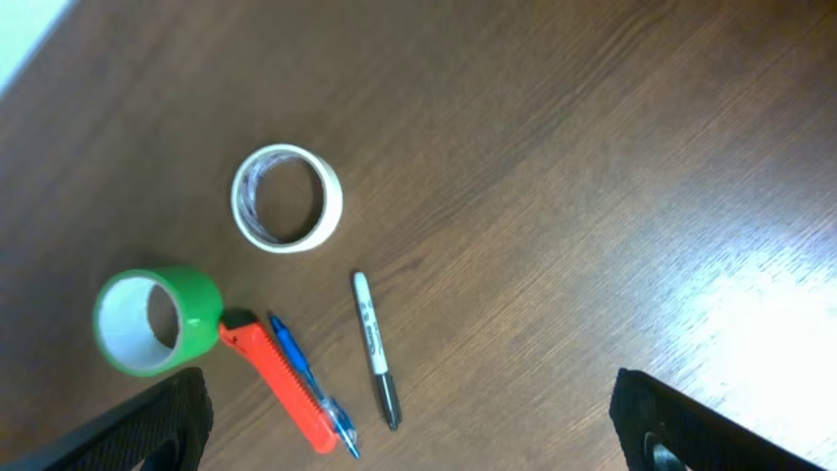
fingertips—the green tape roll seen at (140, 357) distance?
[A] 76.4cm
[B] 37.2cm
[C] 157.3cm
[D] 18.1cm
[B] 37.2cm
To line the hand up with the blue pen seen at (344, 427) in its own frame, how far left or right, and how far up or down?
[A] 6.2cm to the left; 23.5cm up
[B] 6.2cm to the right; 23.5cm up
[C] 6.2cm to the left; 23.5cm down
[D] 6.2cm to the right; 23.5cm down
[C] 6.2cm to the left; 23.5cm down
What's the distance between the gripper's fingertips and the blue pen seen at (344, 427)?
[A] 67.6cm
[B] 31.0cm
[B] 31.0cm
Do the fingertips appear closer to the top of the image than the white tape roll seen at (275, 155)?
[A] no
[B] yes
[A] no
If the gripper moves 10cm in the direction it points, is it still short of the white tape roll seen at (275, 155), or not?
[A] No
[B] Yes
[B] Yes
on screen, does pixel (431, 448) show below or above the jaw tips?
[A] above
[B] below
[B] below
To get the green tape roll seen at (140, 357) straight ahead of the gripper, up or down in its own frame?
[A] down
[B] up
[A] down
